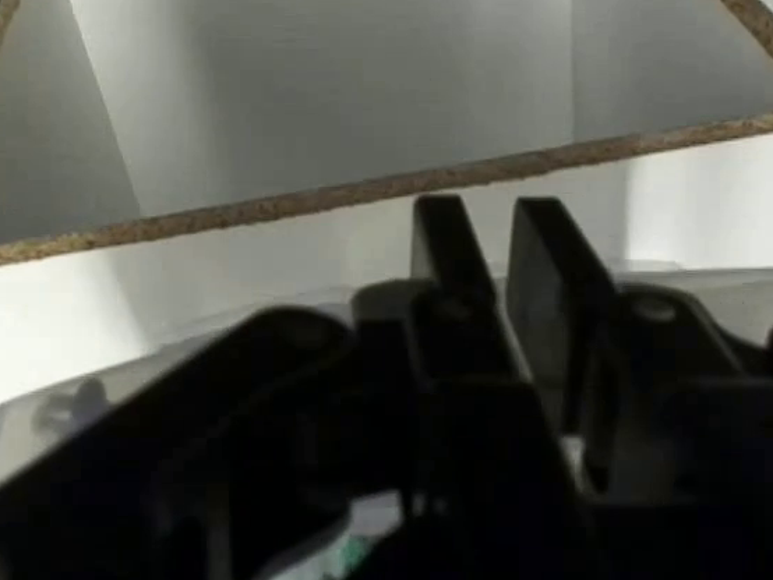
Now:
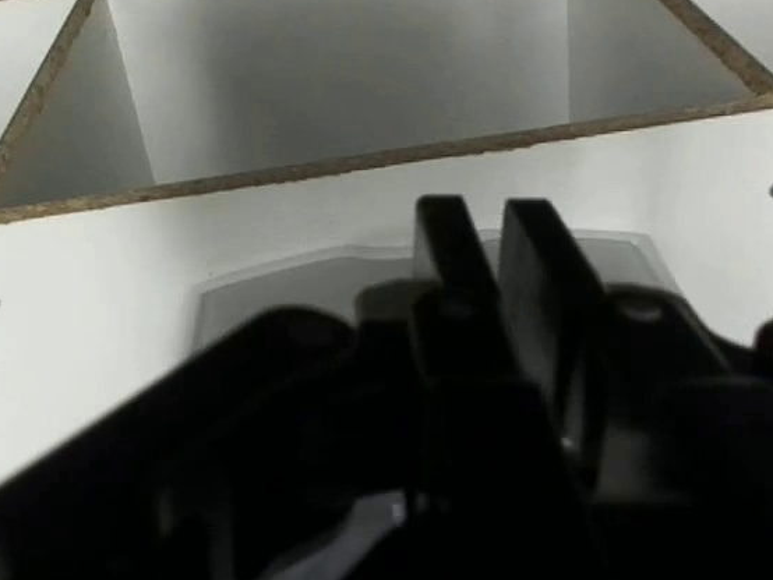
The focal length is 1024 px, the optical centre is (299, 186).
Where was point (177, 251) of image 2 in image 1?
[132, 303]
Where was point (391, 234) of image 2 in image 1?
[382, 275]
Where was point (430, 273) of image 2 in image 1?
on the gripper
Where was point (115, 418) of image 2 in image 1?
on the gripper
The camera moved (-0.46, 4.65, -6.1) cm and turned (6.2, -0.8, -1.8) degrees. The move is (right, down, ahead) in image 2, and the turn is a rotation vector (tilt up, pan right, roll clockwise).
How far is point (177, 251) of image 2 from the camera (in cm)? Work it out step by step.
Match in image 1: (132, 303)
Lens distortion: small
Corrected for the turn = (132, 303) rotated by (-6.2, 0.8, 1.8) degrees = (138, 411)
Shift in y = 411 - 251 = 160 px
Pixels from centre = 411 - 186 = 225 px
Depth = (focal length × move down - pixels from centre × move ahead) / shift = (1024 × 4.65 - 225 × (-6.1)) / 160 = (4761.6 - (-1372.5)) / 160 = 6134.1 / 160 = 38.3 cm
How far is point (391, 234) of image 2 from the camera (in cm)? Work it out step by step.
Match in image 1: (382, 275)
Lens distortion: small
Corrected for the turn = (382, 275) rotated by (-6.2, 0.8, 1.8) degrees = (393, 391)
Shift in y = 391 - 234 = 157 px
Pixels from centre = 391 - 186 = 205 px
Depth = (focal length × move down - pixels from centre × move ahead) / shift = (1024 × 4.65 - 205 × (-6.1)) / 157 = (4761.6 - (-1250.5)) / 157 = 6012.1 / 157 = 38.3 cm
